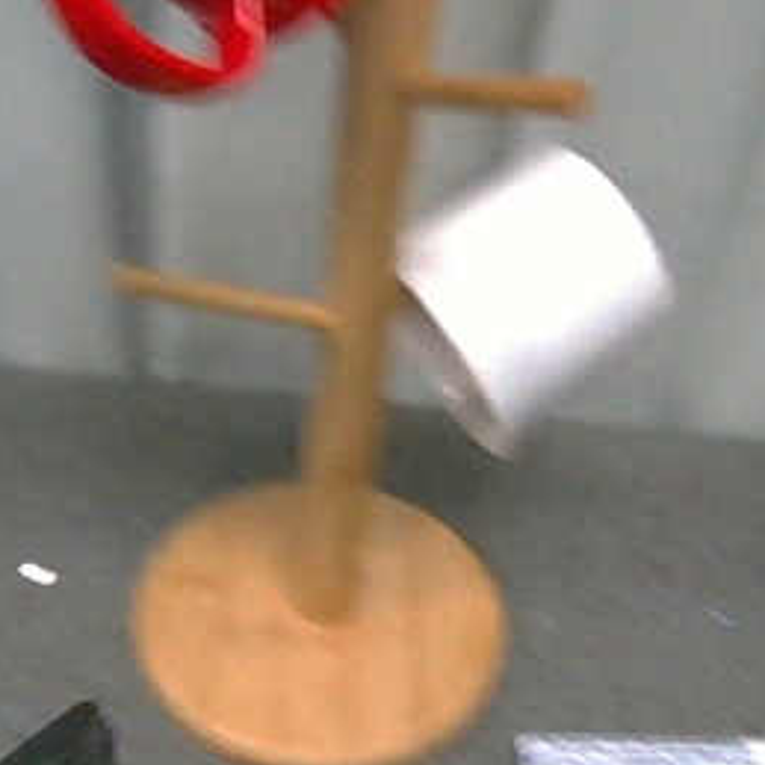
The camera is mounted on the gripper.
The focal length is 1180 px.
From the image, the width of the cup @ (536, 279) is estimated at 0.079 meters.
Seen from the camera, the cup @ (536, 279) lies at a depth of 0.328 meters.
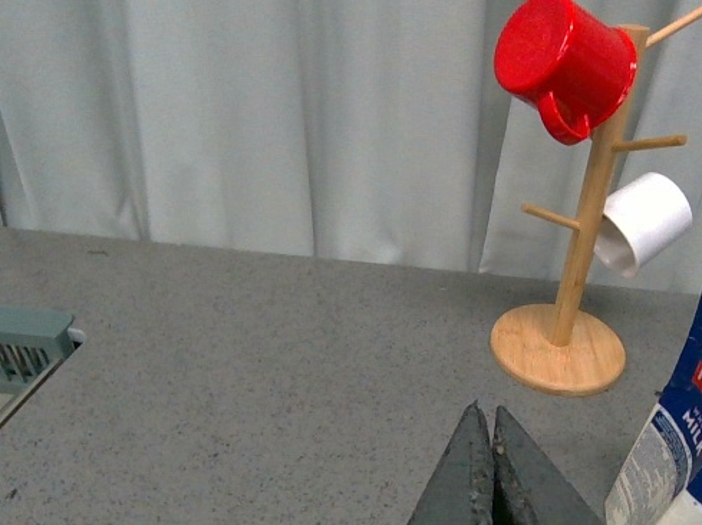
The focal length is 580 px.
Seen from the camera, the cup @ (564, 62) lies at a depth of 0.350 meters.
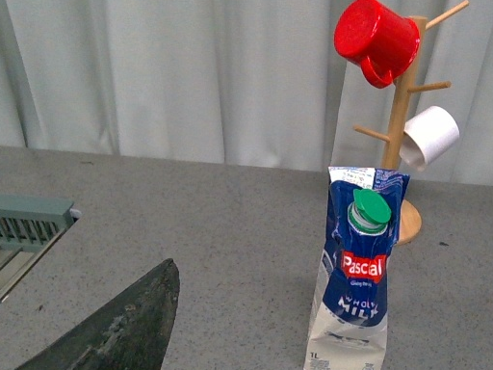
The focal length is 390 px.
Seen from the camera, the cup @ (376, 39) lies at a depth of 0.393 meters.
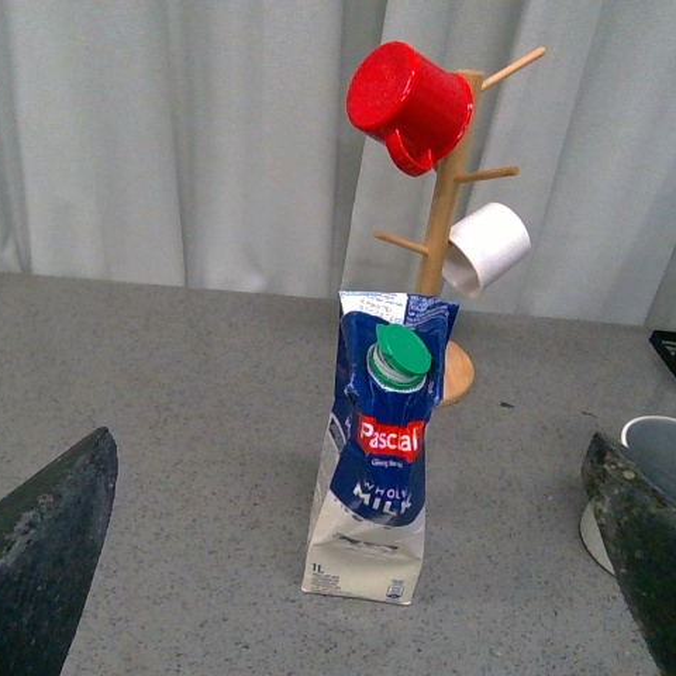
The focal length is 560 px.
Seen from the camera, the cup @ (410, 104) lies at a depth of 0.392 meters.
